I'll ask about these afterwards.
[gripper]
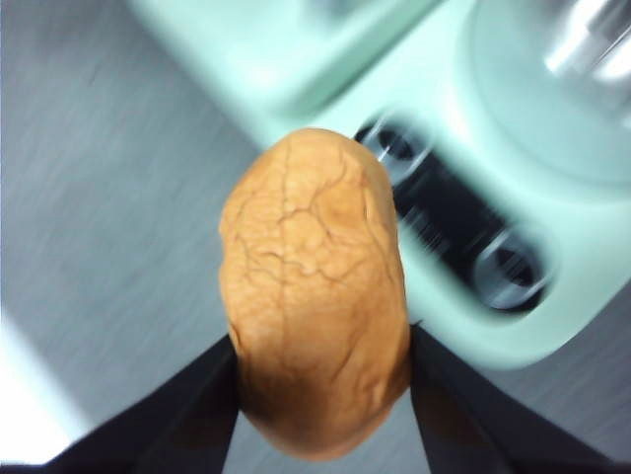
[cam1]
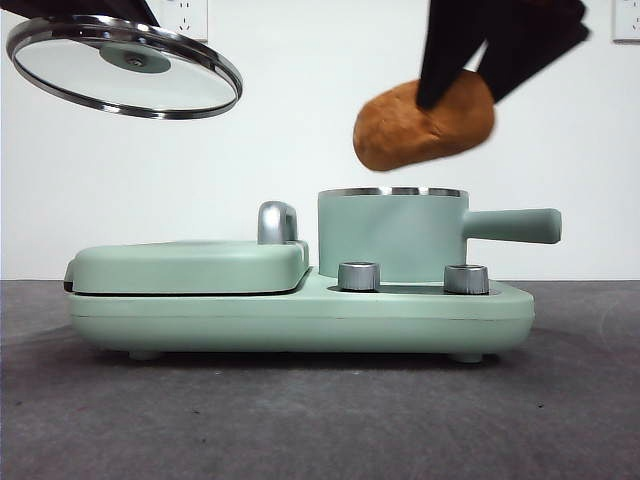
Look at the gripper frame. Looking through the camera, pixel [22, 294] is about 30.7 cm away.
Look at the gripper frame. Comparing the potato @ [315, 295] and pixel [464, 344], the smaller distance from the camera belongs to the potato @ [315, 295].
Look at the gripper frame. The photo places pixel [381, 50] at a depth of 25.9 cm.
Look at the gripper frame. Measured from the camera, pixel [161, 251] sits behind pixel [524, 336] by 7.2 cm.
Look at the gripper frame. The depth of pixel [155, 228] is 31.1 cm.
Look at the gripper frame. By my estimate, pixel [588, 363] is 28.4 cm from the camera.
